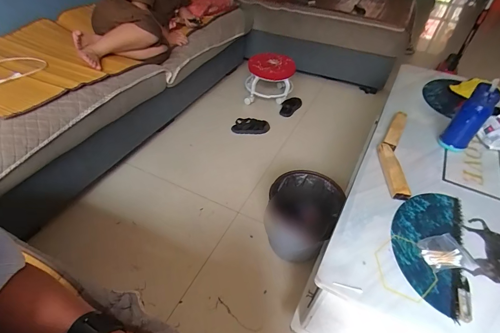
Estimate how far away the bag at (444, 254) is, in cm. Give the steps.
Endpoints: (417, 243), (479, 268)
Actual span ≈ 14.9 cm
Apparent span = √((479 - 417)² + (268 - 243)²) = 67 px
Focal length ≈ 280 px
Depth = focal length · actual span / apparent span = 280 · 14.9 / 67 = 62.3 cm
